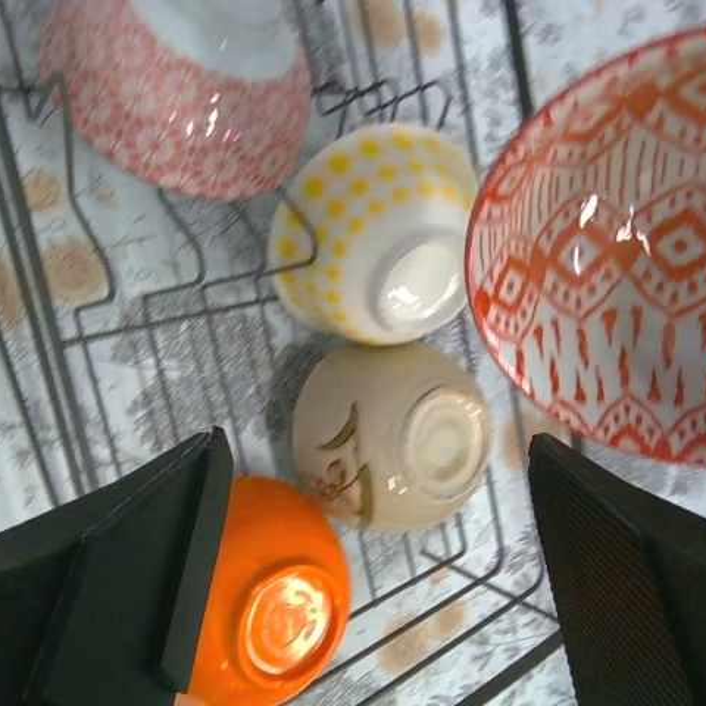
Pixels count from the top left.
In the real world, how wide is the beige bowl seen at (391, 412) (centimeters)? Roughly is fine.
approx. 10 centimeters
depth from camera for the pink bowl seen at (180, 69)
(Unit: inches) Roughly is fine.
approx. 9 inches
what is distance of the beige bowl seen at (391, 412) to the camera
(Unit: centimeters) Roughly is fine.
approx. 31 centimeters
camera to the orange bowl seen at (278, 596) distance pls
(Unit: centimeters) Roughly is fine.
approx. 28 centimeters
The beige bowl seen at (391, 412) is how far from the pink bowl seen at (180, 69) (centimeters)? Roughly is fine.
approx. 18 centimeters
